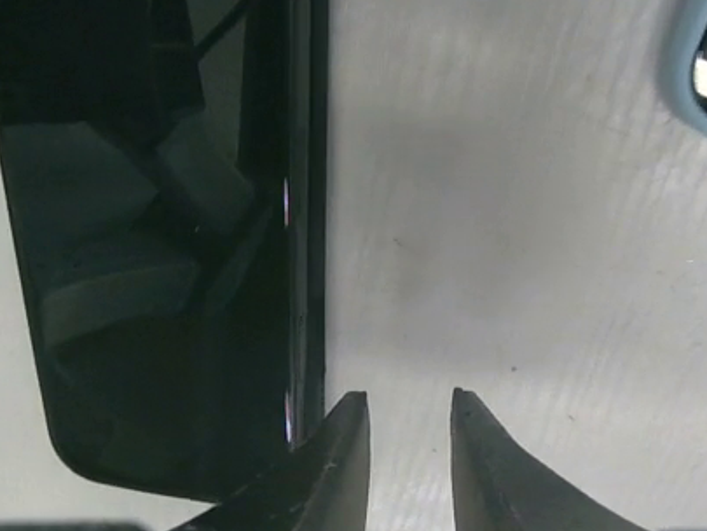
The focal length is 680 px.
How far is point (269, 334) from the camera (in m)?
0.165
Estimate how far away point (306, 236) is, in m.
0.158
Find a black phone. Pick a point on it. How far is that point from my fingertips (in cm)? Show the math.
Where the fingertips would meet: pixel (409, 405), depth ≈ 14.9 cm
Black phone: pixel (156, 27), depth ≈ 14.0 cm
Ahead = object depth - fingertip depth = 14.0 - 14.9 = -0.9 cm
Right of the fingertips ≈ -5.2 cm
Down from the fingertips ≈ -7.9 cm
Straight-line distance = sqrt(ahead^2 + right^2 + down^2) = sqrt((-0.9)^2 + (-5.2)^2 + (-7.9)^2) = 9.5 cm
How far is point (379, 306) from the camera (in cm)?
16.8
